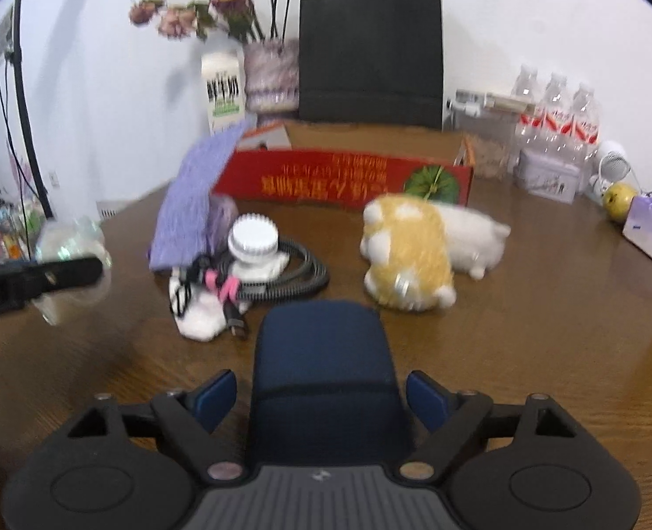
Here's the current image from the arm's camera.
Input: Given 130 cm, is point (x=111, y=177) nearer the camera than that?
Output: Yes.
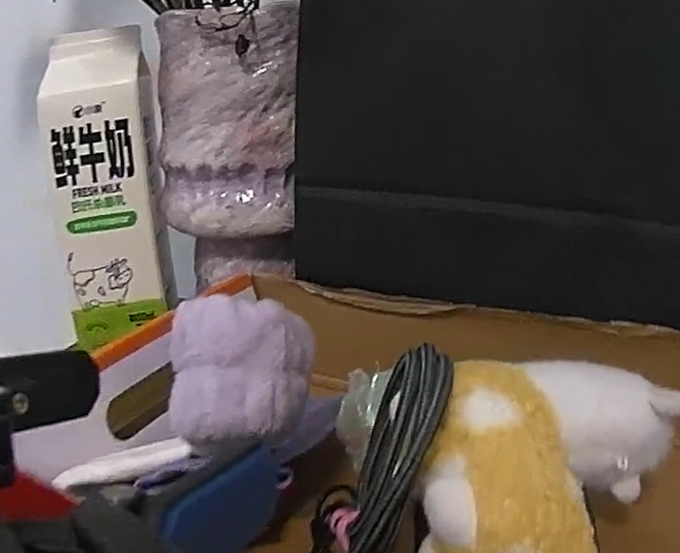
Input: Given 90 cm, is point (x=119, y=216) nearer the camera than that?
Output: Yes.
